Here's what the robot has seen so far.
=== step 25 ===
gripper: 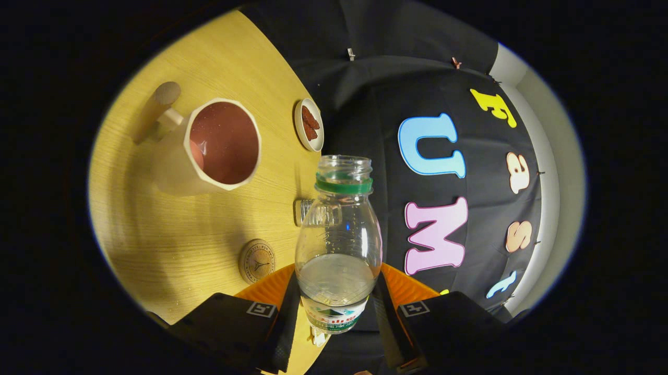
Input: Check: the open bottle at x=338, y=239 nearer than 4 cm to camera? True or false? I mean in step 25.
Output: false
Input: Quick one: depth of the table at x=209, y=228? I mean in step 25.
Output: 17.5 cm
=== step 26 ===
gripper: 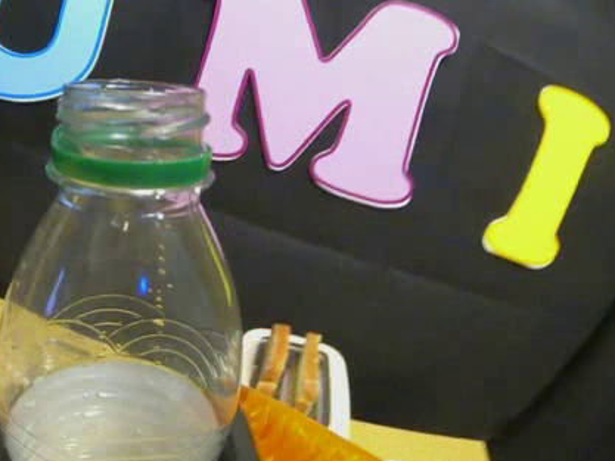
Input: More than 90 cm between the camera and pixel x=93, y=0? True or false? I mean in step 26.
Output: false
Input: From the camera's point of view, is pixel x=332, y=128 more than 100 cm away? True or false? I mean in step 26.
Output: false
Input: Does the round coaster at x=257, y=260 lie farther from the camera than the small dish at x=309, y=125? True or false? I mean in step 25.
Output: false
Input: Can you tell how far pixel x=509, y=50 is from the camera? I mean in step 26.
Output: 59.7 cm
